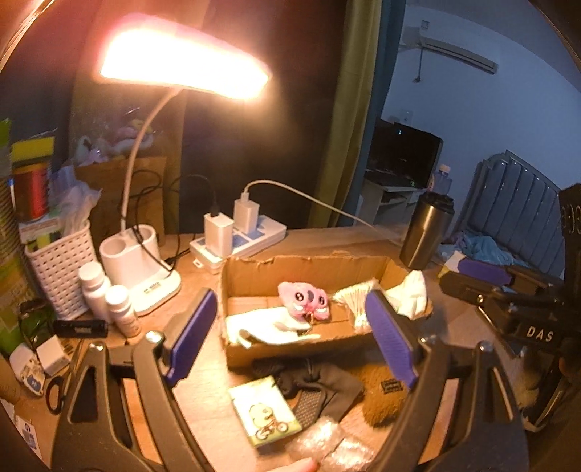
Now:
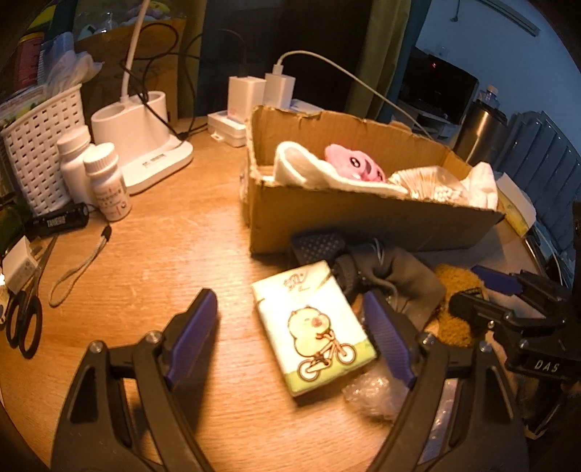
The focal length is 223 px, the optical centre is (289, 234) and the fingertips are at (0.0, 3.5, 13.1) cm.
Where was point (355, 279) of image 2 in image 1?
[292, 385]
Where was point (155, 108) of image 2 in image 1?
[149, 247]
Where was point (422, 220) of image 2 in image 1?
[340, 344]
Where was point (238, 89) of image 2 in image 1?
[211, 229]
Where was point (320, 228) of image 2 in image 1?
[270, 356]
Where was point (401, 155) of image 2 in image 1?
[343, 275]
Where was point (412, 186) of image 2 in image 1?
[349, 301]
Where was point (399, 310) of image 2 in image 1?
[328, 399]
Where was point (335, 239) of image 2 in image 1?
[277, 364]
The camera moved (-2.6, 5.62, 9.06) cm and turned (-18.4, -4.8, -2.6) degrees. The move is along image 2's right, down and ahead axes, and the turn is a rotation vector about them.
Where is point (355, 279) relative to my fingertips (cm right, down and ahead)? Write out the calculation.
Same point in image 1: (292, 385)
Lens distortion: too large to triangulate
Depth ≈ 13.2 cm
Right of the camera ≈ 4.1 cm
Down from the camera ≈ 2.8 cm
From the fingertips = (right, down, depth) − fingertips = (4.1, 2.8, 13.2) − (0.0, 3.5, 13.1) = (4.1, -0.7, 0.1) cm
Is that point where the fingertips would close? maybe
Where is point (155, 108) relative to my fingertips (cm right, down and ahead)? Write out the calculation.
Same point in image 1: (149, 247)
Lens distortion: too large to triangulate
Depth ≈ 17.5 cm
Right of the camera ≈ -14.0 cm
Down from the camera ≈ -13.3 cm
From the fingertips = (right, down, depth) − fingertips = (-14.0, -13.3, 17.5) − (0.0, 3.5, 13.1) = (-14.0, -16.8, 4.4) cm
Is that point where the fingertips would close? no
